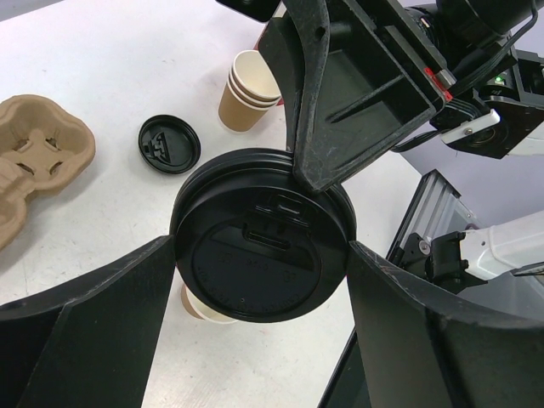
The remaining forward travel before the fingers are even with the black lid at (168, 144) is 30.7 cm.
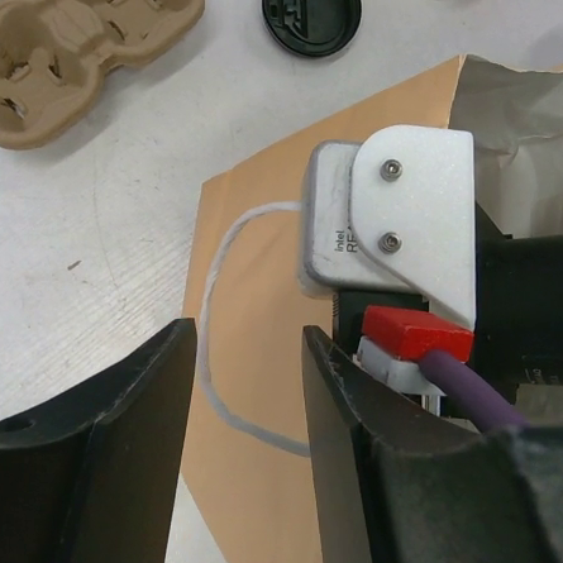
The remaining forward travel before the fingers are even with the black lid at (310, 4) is 39.6 cm.
